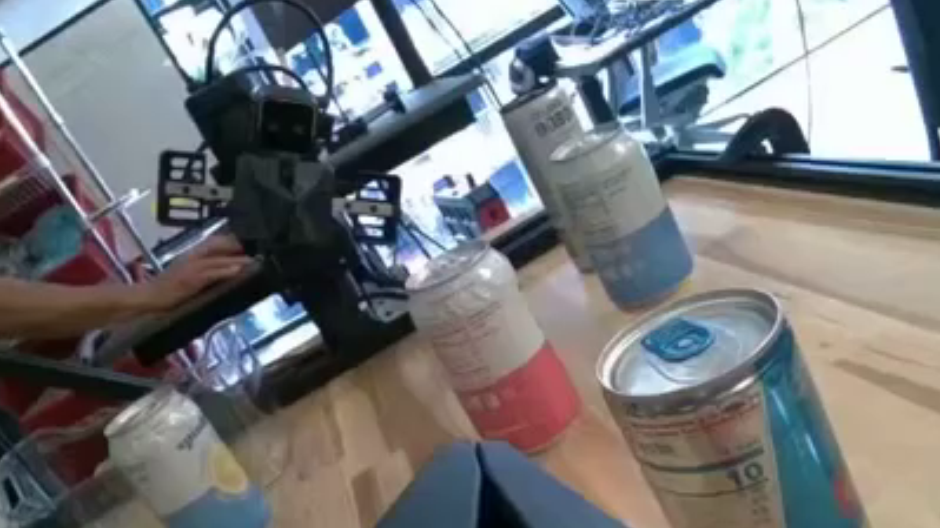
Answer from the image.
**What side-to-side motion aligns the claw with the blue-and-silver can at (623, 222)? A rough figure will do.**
right: 13 cm

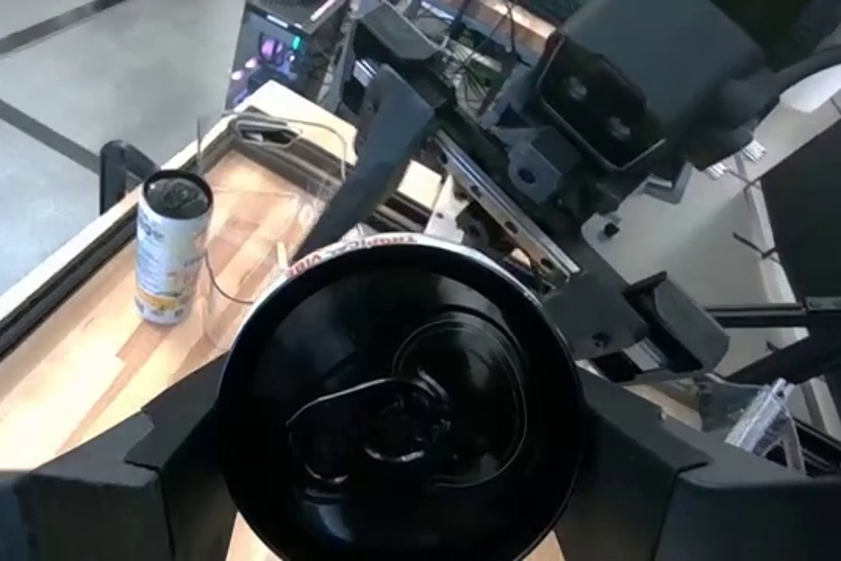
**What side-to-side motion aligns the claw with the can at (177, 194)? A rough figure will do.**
left: 14 cm

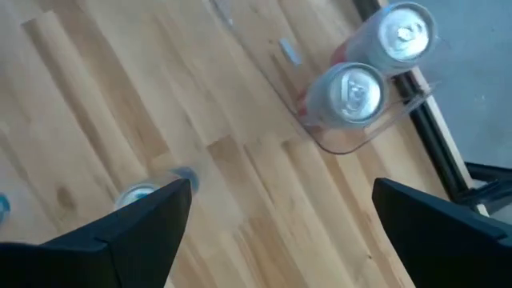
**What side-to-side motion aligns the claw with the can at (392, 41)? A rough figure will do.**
right: 11 cm

